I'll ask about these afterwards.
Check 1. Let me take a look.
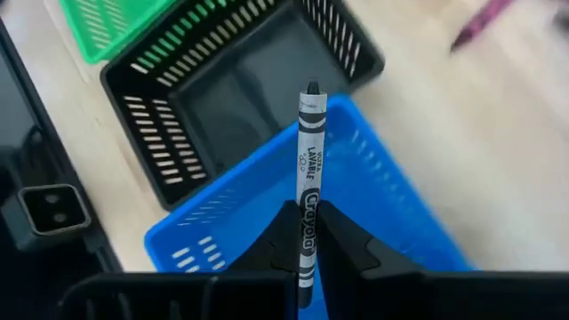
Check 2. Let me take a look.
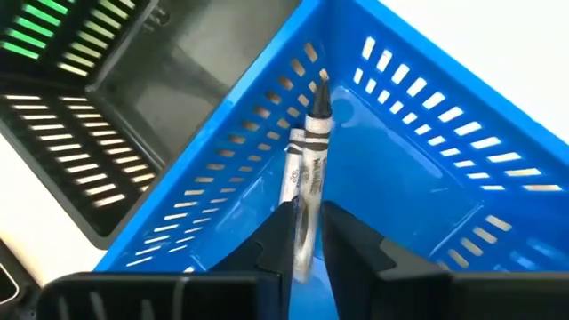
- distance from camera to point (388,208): 5.3 inches
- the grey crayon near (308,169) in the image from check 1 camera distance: 3.9 inches
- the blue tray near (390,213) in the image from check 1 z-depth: 7.5 inches
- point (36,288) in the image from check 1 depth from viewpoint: 10.6 inches
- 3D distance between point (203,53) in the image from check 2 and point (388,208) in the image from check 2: 4.8 inches
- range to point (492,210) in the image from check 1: 6.8 inches
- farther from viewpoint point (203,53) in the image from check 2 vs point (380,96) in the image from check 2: Point (203,53) in the image from check 2
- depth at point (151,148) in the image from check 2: 6.4 inches
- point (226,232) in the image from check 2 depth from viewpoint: 6.0 inches
